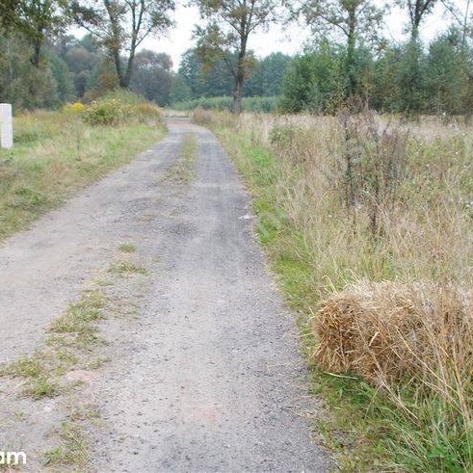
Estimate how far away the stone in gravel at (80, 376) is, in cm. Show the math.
Edge pixels: (65, 374), (95, 376)
Actual size ≈ 19.4 cm
Size in the image = √((95 − 65)² + (376 − 374)²) = 30 px
Focal length ≈ 530 px
Distance from the camera = focal length × actual size ÷ size in the image = 530 × 19.4 ÷ 30 = 342.7 cm
